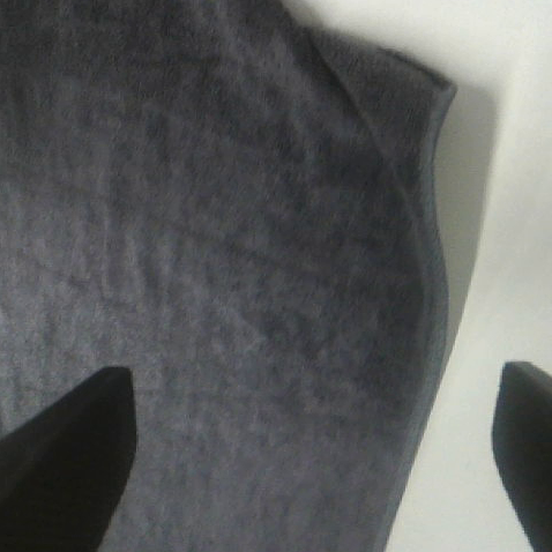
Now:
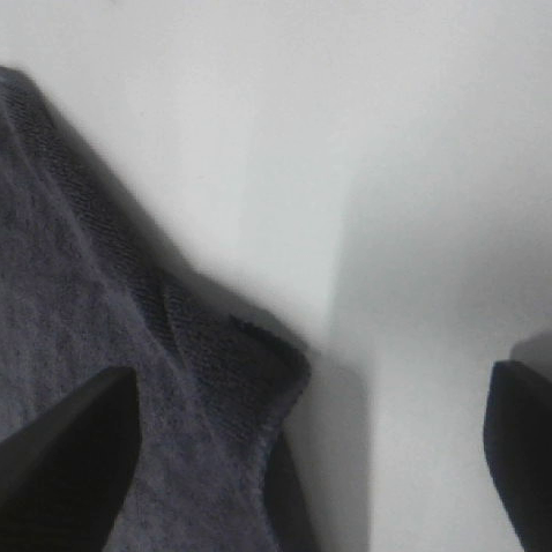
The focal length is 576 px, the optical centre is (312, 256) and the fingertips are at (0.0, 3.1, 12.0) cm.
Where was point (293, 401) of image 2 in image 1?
[449, 102]
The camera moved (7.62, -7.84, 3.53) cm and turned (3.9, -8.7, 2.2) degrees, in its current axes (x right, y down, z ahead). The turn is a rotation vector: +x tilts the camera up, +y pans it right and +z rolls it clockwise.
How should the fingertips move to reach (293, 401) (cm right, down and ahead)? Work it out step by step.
Same point in image 1: (449, 102)
Lens distortion: small
Without the rotation = (449, 102) rotated by (-3.9, 8.7, -2.2) degrees = (537, 130)
Parallax in y = 130 - 401 = -271 px
Pixels from centre = 130 - 256 = -126 px
Depth = (focal length * move down - pixels from centre * move ahead) / parallax = (576 * (-7.84) - (-126) * 3.53) / (-271) = (-4515.84 - (-444.78)) / (-271) = -4071.06 / (-271) = 15.0 cm
Right of the camera = (x - centre x) * depth / focal length = (293 - 312) * 15.0 / 576 = -0.5 cm
Down from the camera = (y - centre y) * depth / focal length = (401 - 256) * 15.0 / 576 = 3.8 cm
Offset = (right, down, depth) - fingertips = (-0.5, 3.8, 15.0) - (0.0, 3.1, 12.0) = (-0.5, 0.7, 3.0) cm
If I closed now, would that point be between the fingertips? no
